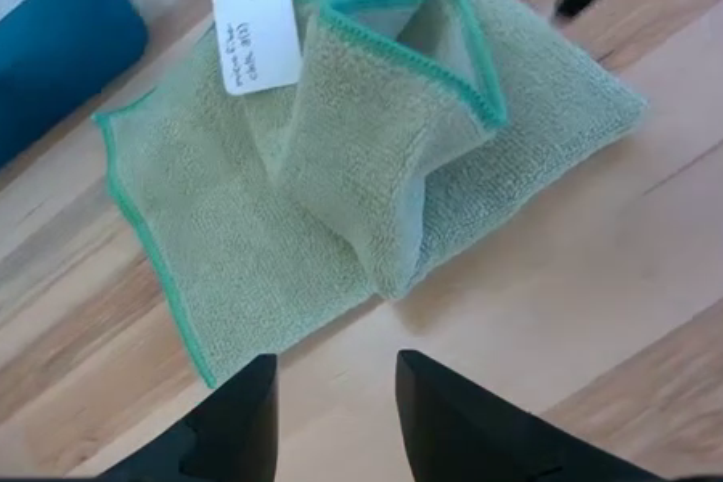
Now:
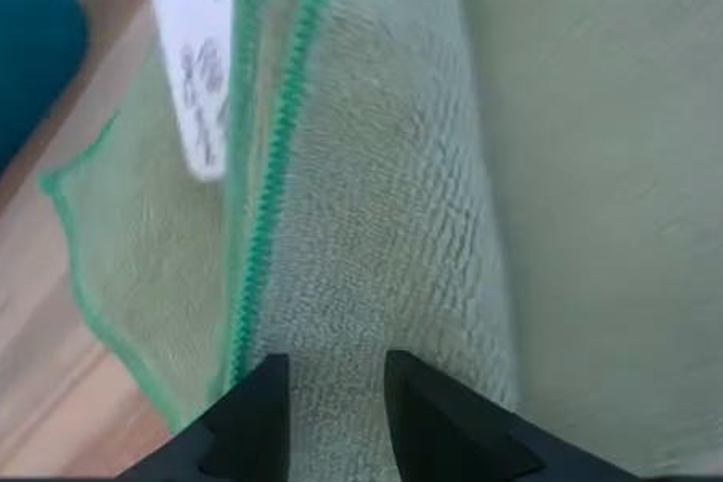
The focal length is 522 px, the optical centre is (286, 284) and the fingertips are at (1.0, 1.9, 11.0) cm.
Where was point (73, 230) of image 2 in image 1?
[112, 148]
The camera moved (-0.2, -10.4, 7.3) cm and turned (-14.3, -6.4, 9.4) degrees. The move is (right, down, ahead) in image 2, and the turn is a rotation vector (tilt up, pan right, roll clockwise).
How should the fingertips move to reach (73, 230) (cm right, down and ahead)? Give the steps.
Same point in image 1: (112, 148)
Lens distortion: small
With the camera's turn undone = (112, 148) rotated by (14.3, 6.4, -9.4) degrees = (130, 33)
Disparity in y = 33 - 230 = -197 px
Pixels from centre = 33 - 284 = -251 px
Depth = (focal length · move down - pixels from centre · move ahead) / disparity = (522 · (-10.4) - (-251) · 7.3) / (-197) = (-5428.8 - (-1832.3)) / (-197) = -3596.5 / (-197) = 18.3 cm
Right of the camera = (x - centre x) · depth / focal length = (73 - 286) · 18.3 / 522 = -7.5 cm
Down from the camera = (y - centre y) · depth / focal length = (230 - 284) · 18.3 / 522 = -1.9 cm
From the fingertips = (right, down, depth) - fingertips = (-7.5, -1.9, 18.3) - (1.0, 1.9, 11.0) = (-8.5, -3.8, 7.3) cm
Between the fingers? no
